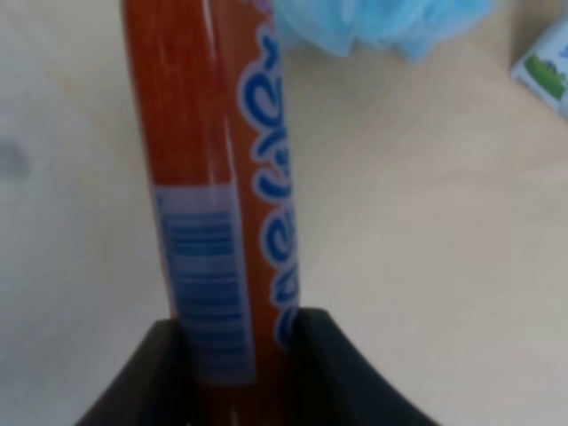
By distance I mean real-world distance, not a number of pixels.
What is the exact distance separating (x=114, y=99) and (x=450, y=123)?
18.3 centimetres

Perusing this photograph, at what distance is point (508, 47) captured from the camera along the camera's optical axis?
0.970 ft

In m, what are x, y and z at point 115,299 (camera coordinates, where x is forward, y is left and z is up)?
(0.293, 0.093, -0.040)

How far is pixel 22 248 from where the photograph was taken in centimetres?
29.7

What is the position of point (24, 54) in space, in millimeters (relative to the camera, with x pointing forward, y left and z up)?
(305, 147, 94)

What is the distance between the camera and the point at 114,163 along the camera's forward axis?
0.299m

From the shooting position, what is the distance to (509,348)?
0.284 meters

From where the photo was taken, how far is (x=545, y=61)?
271mm

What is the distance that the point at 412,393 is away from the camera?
0.932ft

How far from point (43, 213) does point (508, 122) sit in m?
0.255

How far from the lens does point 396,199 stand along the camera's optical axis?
0.292 metres

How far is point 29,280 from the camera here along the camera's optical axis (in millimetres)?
296

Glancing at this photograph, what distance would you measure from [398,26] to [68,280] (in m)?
0.211

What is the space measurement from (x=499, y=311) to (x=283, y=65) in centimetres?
17.4

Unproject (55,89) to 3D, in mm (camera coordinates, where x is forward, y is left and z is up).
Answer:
(303, 129, 75)

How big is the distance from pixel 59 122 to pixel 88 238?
0.218ft

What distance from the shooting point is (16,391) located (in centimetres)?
29.2

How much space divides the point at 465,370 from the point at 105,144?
227mm
